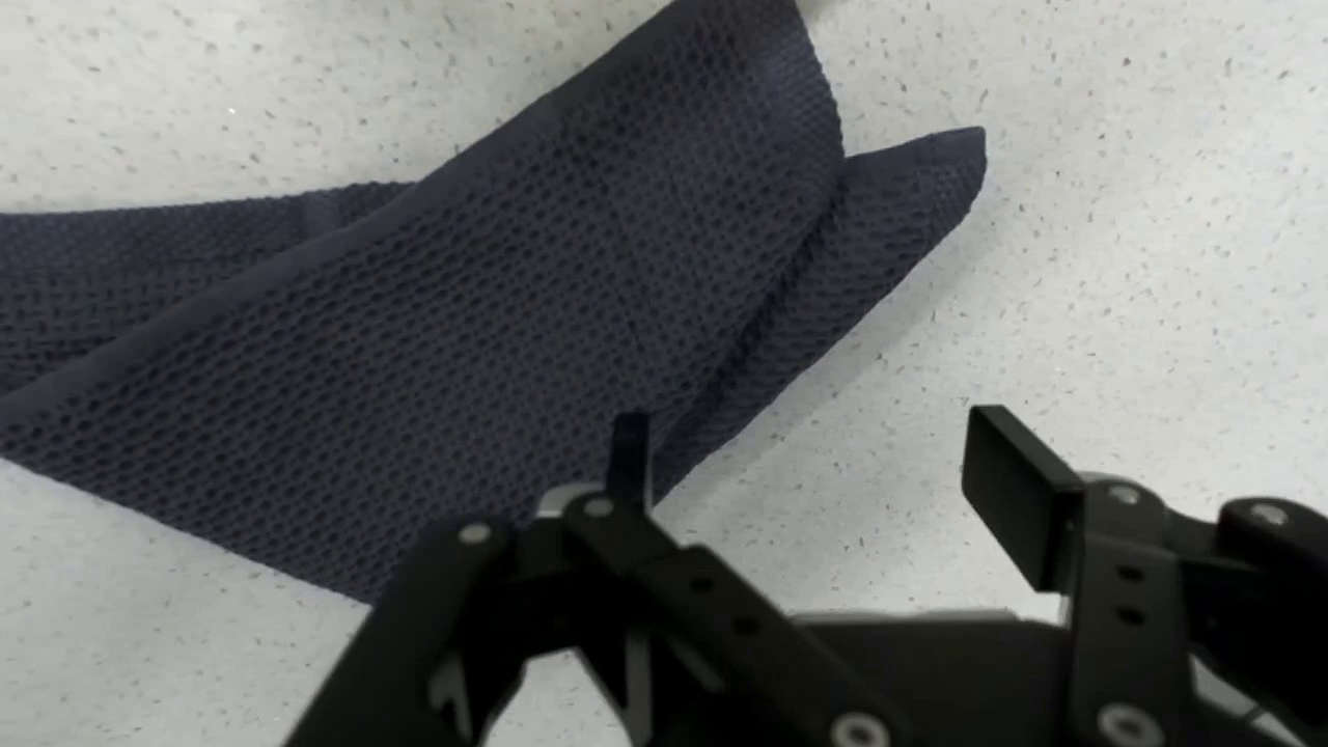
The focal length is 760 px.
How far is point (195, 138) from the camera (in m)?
0.22
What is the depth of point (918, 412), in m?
0.28
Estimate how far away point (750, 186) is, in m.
0.22
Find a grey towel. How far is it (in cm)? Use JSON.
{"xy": [315, 369], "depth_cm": 22.4}
